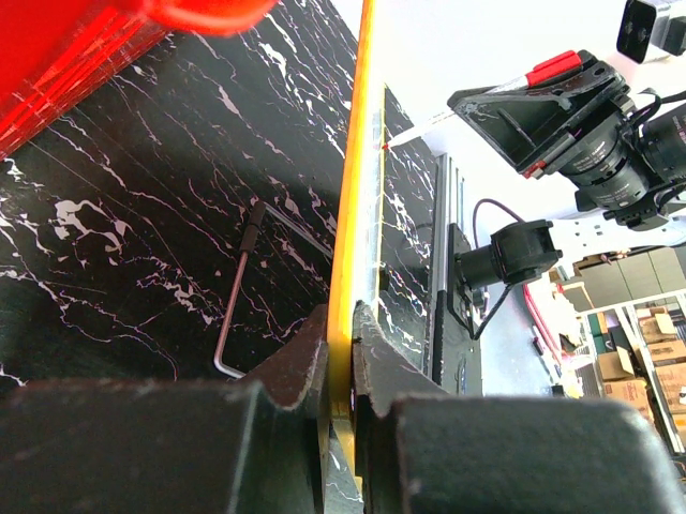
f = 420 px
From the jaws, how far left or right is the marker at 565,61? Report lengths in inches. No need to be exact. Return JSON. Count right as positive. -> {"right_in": 7}
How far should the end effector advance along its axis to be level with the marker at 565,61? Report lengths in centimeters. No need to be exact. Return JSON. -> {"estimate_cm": 25}
